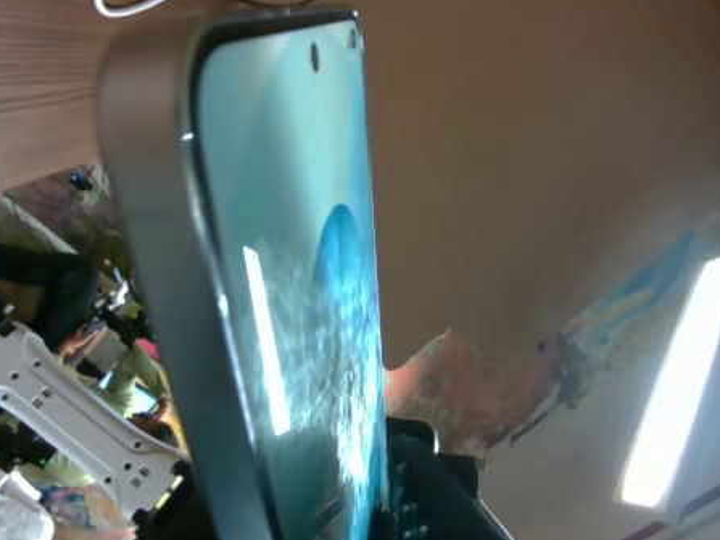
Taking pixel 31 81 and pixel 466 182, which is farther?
pixel 466 182

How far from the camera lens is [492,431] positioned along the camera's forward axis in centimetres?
296.1

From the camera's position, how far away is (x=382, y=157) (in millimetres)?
873

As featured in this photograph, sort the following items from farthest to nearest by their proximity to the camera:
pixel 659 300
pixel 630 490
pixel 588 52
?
pixel 659 300
pixel 630 490
pixel 588 52

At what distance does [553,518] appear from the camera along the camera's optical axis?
2.43m

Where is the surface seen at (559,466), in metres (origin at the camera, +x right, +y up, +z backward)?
(0.963, -0.950, -2.533)

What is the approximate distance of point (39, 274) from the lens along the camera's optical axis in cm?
173.4

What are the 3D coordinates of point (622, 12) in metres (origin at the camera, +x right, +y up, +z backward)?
(0.374, 0.368, -0.755)

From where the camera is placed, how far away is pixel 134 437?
0.44 meters

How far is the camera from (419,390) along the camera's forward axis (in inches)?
116.41

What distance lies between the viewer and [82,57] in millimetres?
548

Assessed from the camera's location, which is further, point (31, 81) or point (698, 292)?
point (698, 292)

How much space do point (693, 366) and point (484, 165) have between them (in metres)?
1.57

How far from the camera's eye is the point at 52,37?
47.6cm

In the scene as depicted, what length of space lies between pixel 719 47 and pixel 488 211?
0.39 metres

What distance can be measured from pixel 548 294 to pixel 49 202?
6.983 ft

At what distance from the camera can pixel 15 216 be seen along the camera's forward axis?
1965 millimetres

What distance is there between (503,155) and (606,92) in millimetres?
171

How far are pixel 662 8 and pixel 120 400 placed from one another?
81.73 inches

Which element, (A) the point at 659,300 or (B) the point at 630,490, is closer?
(B) the point at 630,490

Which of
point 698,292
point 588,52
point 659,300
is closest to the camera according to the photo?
point 588,52

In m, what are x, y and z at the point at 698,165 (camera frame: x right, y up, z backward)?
(0.520, 0.161, -0.816)

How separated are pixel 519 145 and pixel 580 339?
2.15 meters
